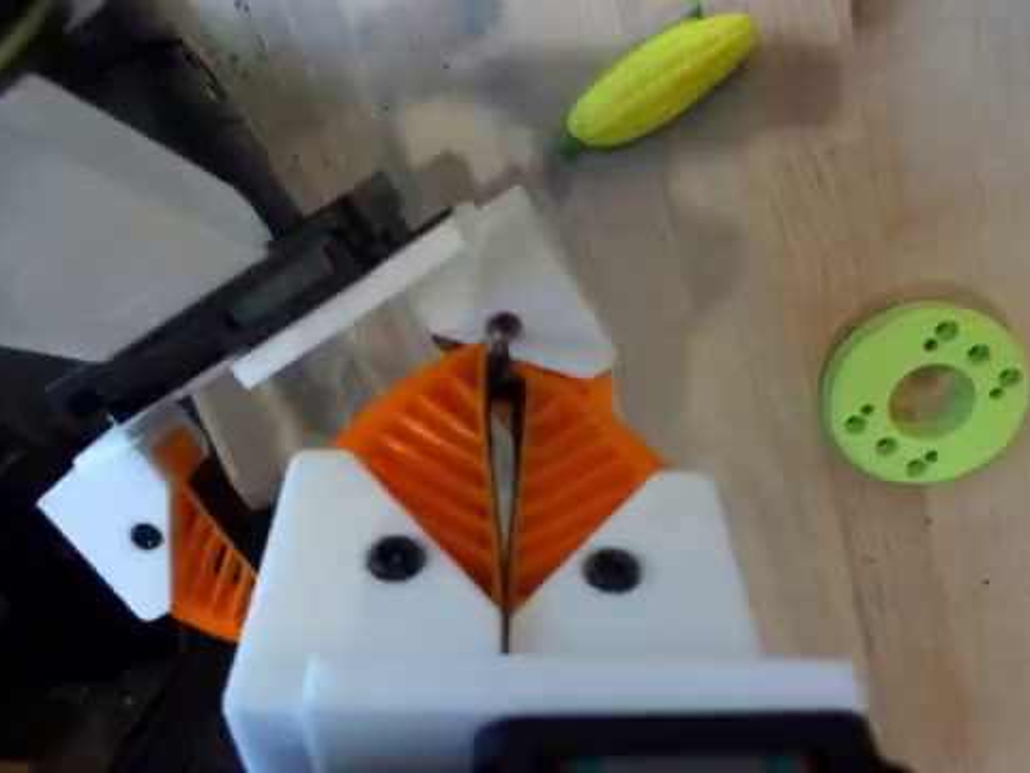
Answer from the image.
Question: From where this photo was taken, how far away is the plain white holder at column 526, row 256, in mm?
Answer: roughly 206 mm

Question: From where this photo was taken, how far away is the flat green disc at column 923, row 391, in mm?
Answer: roughly 380 mm

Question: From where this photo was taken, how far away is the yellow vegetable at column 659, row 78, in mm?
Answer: roughly 320 mm

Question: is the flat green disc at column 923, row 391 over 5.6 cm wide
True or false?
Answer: true

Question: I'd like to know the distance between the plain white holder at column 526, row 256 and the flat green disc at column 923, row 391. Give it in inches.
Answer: roughly 10.6 in

